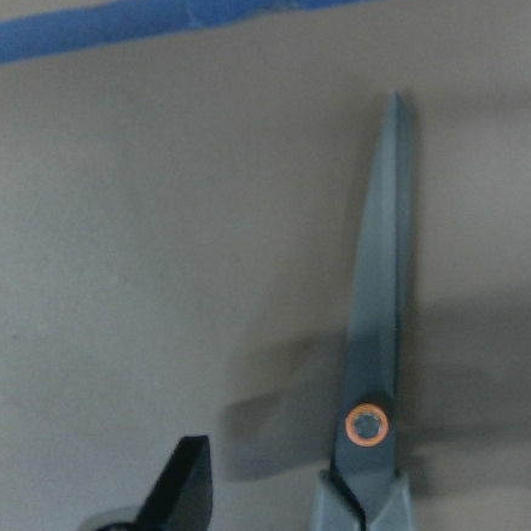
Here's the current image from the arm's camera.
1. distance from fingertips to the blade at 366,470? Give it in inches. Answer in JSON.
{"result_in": 0.6}
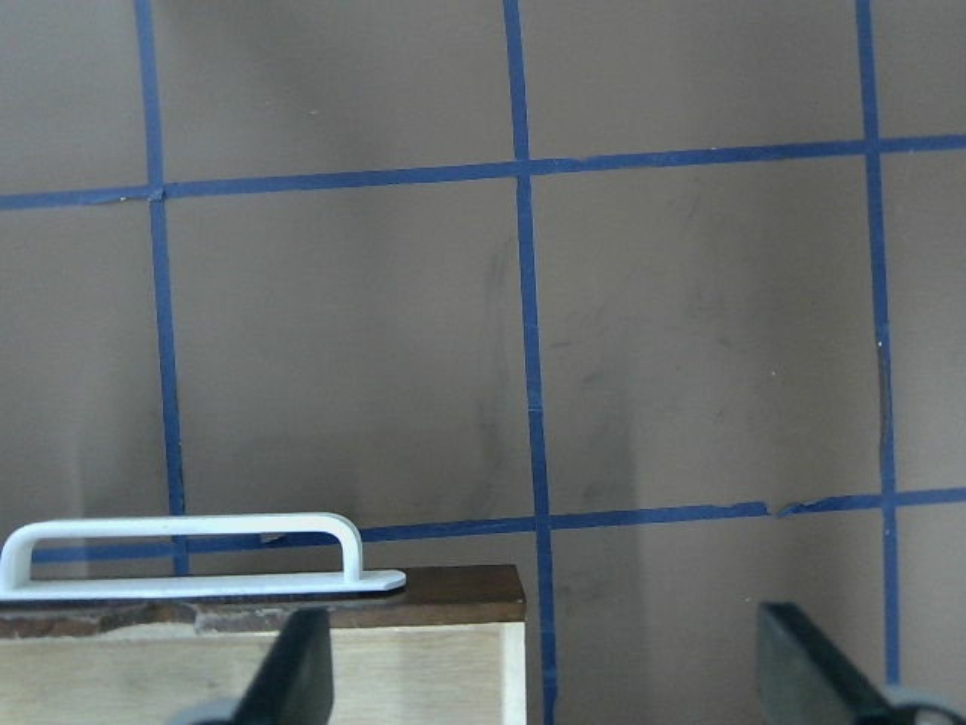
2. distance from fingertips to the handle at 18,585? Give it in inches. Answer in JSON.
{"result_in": 11.4}
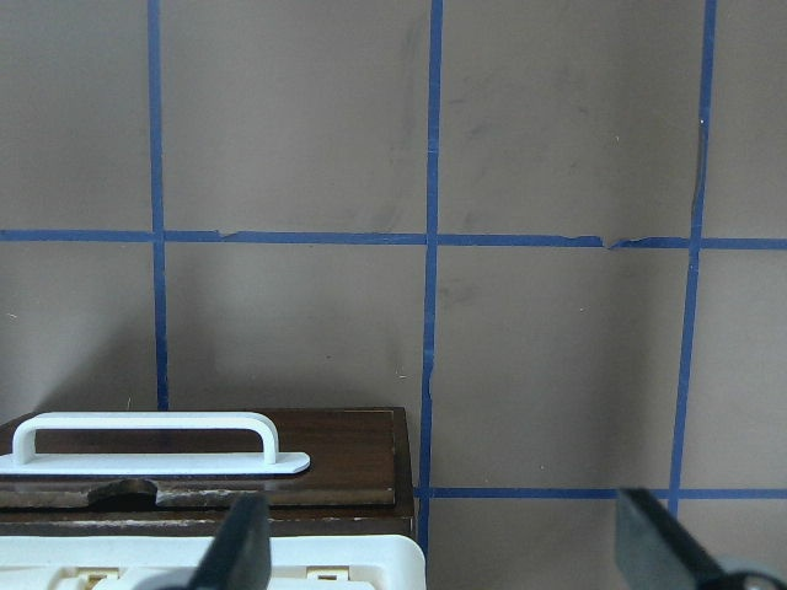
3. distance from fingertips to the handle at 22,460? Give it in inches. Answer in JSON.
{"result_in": 12.8}
